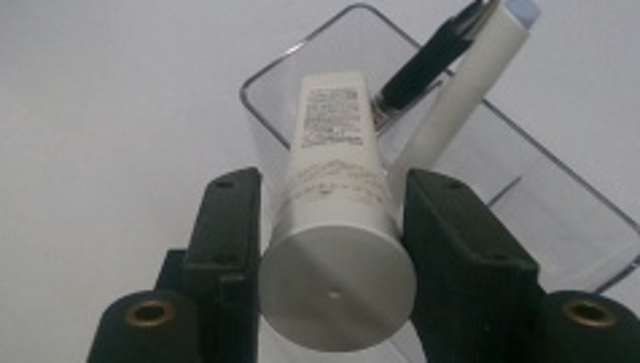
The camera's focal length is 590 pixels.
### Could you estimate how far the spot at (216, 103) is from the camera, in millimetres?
321 mm

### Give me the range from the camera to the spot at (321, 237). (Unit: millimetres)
86 mm

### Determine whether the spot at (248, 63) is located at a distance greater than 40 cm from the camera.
Nope

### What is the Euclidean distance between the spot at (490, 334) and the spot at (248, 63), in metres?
0.277 m

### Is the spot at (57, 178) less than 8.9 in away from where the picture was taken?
Nope

